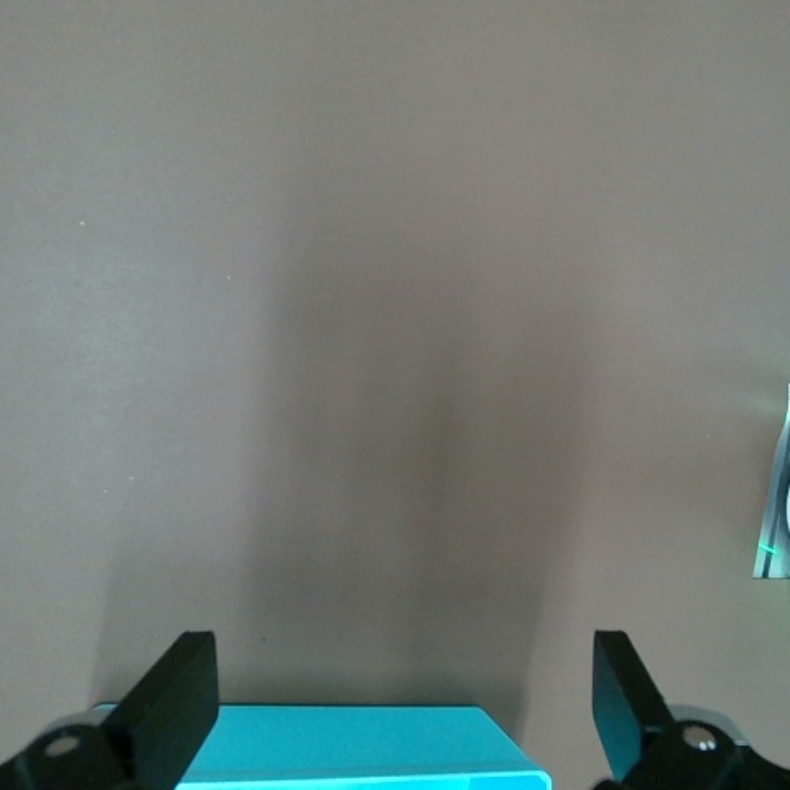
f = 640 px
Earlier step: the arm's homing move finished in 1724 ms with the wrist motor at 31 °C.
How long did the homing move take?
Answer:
1724 ms
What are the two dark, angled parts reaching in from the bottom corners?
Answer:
They are the fingers of the gripper.
Does the teal tray seen at (328, 767) appear on the left or right relative to the tool tip? Tell me briefly.
Answer:
From what I can see, left.
In the wrist cam, what up/down offset separates the end effector's pointing axis from the teal tray seen at (328, 767)? Tell me briefly.
Answer:
19.8 centimetres down.
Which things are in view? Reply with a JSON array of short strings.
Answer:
["black gripper fingers", "teal box-like object", "shiny object cut off at the right edge", "plain grey-brown surface"]
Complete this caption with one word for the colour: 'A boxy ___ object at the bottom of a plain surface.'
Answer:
Teal
